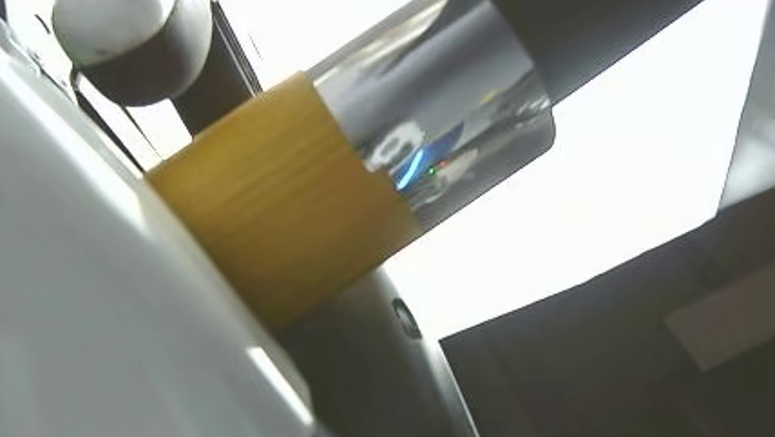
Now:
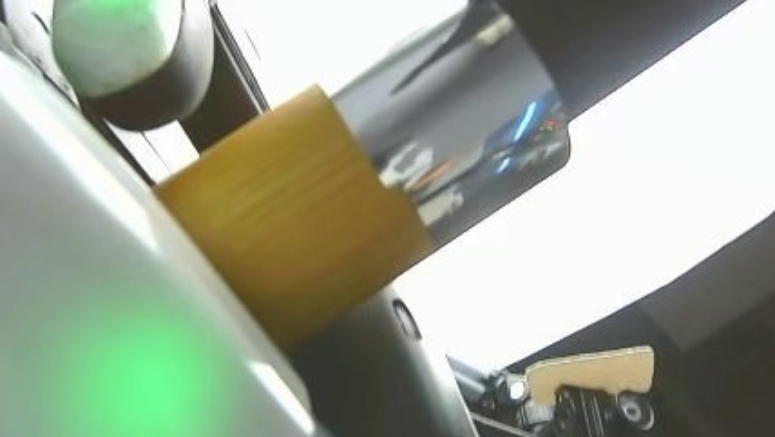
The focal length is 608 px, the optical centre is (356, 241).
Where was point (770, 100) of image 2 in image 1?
[649, 116]
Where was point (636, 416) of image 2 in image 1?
hidden
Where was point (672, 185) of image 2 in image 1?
[560, 188]
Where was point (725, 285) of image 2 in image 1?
[754, 307]
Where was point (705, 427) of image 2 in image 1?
out of view
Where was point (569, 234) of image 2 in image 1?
[458, 223]
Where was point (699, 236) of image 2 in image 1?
[615, 240]
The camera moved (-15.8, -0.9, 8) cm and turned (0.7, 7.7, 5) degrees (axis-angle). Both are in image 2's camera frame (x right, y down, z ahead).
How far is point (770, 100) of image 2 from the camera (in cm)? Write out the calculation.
Same point in image 1: (649, 116)
Lens distortion: too large to triangulate
Depth by eye ≈ 47.0 cm
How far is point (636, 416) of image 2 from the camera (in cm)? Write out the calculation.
Same point in image 1: hidden, so can't triangulate
Depth by eye ≈ 28.5 cm
